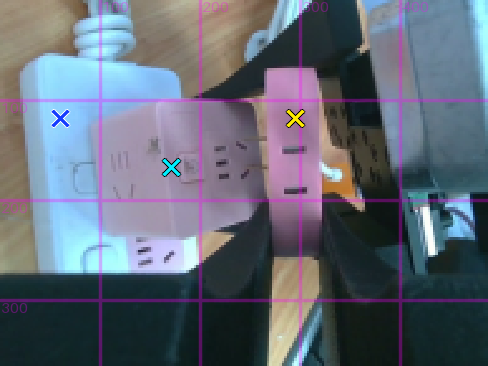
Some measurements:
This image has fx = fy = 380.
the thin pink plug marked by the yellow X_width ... 1.6 centimeters
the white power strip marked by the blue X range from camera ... 18.0 centimeters
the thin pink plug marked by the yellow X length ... 6.0 centimeters
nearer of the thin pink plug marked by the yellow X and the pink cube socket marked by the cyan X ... the thin pink plug
